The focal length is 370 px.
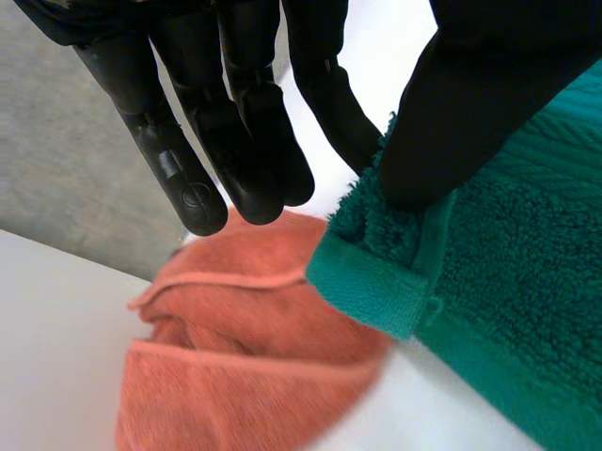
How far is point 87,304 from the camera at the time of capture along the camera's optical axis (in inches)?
18.89

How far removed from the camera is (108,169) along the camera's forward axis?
54.7 cm

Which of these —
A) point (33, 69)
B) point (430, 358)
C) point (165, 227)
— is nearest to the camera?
point (430, 358)

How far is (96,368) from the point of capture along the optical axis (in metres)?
0.39

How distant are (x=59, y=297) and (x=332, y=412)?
1.370 feet

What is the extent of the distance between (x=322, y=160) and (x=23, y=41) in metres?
0.42

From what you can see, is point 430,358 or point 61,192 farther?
point 61,192

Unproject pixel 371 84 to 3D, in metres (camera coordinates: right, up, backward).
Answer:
(0.064, 0.134, -0.340)

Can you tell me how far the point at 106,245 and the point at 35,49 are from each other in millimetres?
285

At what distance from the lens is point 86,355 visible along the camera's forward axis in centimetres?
40.1

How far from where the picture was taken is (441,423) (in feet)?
0.54

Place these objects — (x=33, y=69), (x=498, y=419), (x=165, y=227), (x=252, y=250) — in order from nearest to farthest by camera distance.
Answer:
(x=498, y=419) < (x=252, y=250) < (x=33, y=69) < (x=165, y=227)

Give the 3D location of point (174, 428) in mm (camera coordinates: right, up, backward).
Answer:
(-83, -131, -239)

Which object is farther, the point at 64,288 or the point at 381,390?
the point at 64,288

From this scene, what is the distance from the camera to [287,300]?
259 millimetres

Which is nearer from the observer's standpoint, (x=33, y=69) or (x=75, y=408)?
(x=75, y=408)

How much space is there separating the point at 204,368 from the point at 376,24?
14.49 inches

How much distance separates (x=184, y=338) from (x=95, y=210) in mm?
373

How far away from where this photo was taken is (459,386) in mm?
167

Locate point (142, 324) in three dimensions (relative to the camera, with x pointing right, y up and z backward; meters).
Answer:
(-0.219, -0.132, -0.504)

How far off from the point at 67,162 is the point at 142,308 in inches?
12.86

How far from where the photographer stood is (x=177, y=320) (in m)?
0.30

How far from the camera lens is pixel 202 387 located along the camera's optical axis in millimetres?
246
